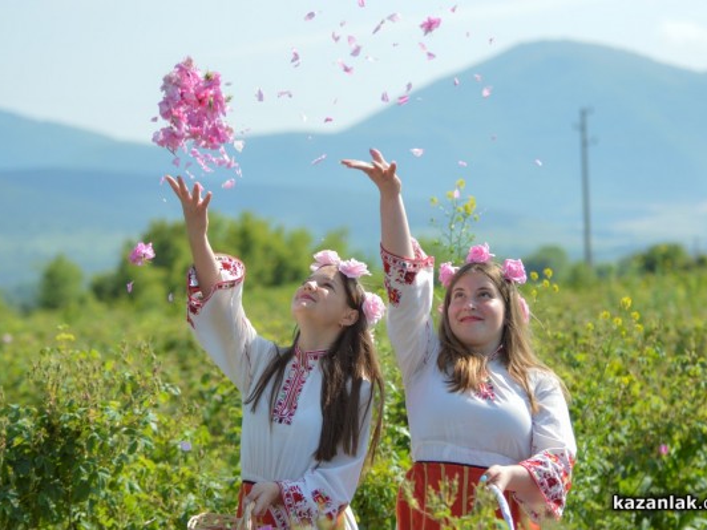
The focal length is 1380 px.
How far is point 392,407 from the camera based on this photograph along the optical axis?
16.9ft

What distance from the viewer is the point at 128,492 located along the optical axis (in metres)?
4.36

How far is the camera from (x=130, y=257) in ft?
12.8

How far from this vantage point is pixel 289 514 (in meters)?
3.53

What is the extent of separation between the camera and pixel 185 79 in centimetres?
381

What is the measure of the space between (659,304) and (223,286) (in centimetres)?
947

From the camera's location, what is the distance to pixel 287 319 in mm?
12075

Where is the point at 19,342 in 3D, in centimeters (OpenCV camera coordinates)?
(-341, 79, 1410)

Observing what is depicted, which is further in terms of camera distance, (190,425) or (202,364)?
(202,364)

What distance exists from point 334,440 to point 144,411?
1.01 meters

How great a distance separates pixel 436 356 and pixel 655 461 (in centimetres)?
178

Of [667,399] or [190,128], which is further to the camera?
[667,399]

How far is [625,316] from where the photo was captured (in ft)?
18.3

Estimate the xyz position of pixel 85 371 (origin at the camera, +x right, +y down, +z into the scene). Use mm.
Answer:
(-863, 343, 4452)

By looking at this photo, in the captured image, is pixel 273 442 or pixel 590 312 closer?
pixel 273 442

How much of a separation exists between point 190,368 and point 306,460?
5.90m

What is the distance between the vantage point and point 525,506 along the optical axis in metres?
3.53

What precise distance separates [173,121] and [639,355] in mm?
2498

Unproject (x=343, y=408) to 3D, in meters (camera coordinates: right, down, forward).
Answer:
(-0.03, 0.38, 3.64)

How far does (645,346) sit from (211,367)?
184cm

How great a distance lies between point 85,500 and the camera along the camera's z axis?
13.8 ft

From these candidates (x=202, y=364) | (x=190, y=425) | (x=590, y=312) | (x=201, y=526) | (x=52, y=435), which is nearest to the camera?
(x=201, y=526)

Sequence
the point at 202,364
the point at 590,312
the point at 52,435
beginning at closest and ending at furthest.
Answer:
the point at 52,435, the point at 202,364, the point at 590,312
